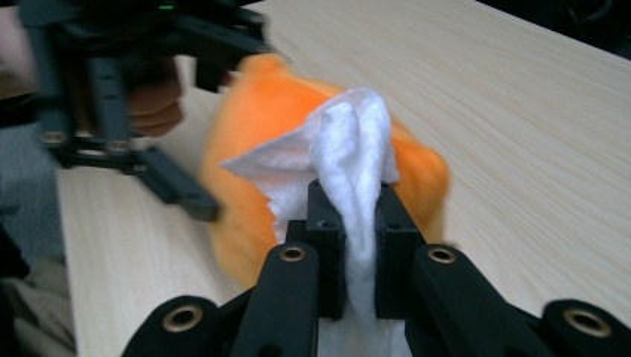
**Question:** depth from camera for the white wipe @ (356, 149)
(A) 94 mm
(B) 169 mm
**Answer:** A

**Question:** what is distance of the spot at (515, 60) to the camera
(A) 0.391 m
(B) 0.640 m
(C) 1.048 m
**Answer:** A

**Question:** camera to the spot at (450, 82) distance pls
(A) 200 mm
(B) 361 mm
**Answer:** B

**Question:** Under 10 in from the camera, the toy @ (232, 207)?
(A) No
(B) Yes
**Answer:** B

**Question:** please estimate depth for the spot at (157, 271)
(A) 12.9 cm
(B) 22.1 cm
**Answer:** B

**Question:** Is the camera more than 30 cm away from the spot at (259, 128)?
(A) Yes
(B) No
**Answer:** B

